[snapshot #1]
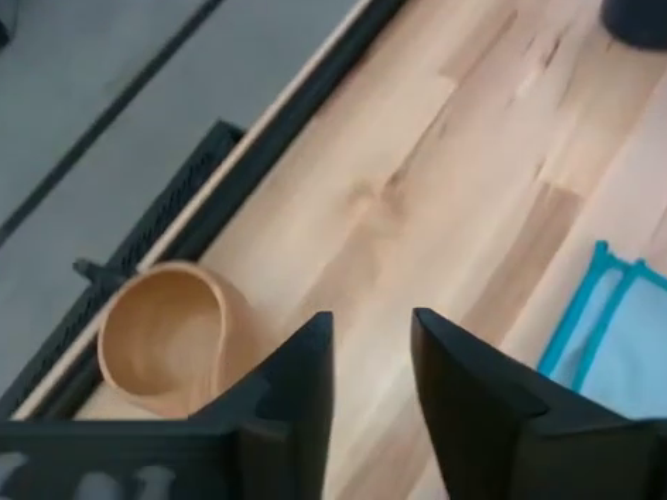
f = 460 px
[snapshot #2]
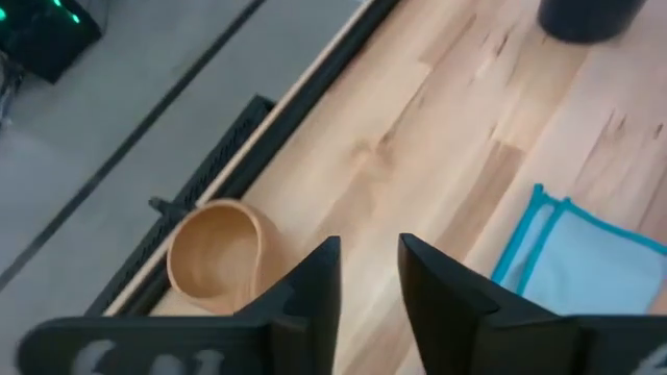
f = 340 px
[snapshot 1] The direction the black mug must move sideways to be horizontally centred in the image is left.
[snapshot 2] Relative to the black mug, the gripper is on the left.
